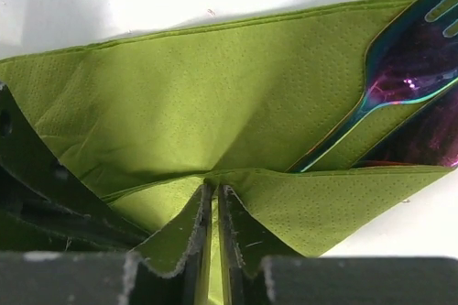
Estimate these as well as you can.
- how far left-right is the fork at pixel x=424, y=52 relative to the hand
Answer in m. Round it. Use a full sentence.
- Laterally, the fork at pixel x=424, y=52 lies away from the gripper tips by 0.06 m to the right.
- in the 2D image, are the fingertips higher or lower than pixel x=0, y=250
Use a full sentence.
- The fingertips are higher in the 2D image.
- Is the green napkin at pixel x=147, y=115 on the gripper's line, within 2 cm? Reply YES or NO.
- NO.
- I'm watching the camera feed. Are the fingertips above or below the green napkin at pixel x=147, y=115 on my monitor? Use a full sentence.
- In the photo, the fingertips are below the green napkin at pixel x=147, y=115.
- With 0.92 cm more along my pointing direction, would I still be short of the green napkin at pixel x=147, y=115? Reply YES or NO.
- YES.
